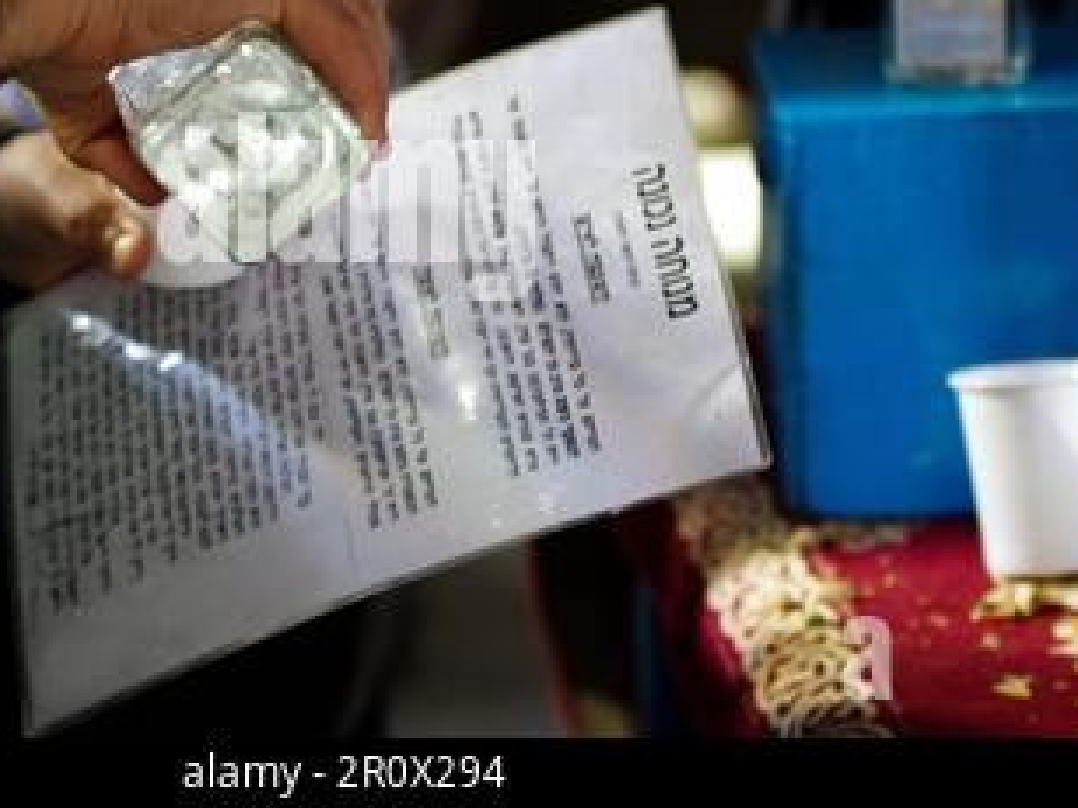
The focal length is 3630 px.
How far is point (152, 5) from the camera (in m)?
1.16
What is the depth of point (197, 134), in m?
1.21
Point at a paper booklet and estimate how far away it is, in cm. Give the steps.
Position in the image: (383, 376)
Opposite edges: (19, 592), (698, 187)
Span in pixels = √((698 − 19)² + (592 − 187)²) = 791 px
Physical span ≈ 27.2 cm
Depth = focal length × physical span ÷ span in pixels = 3630 × 27.2 ÷ 791 = 124.8 cm
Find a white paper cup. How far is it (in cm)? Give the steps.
Position in the image: (1037, 463)
Opposite edges: (1034, 362), (1044, 575)
Span in pixels = √((1044 − 1034)² + (575 − 362)²) = 213 px
Physical span ≈ 7.6 cm
Depth = focal length × physical span ÷ span in pixels = 3630 × 7.6 ÷ 213 = 129.5 cm
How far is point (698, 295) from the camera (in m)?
1.20
